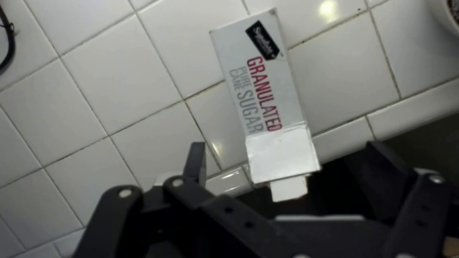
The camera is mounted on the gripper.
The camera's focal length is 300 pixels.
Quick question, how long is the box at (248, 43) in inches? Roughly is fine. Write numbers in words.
Four inches
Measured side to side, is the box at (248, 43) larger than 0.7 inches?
Yes
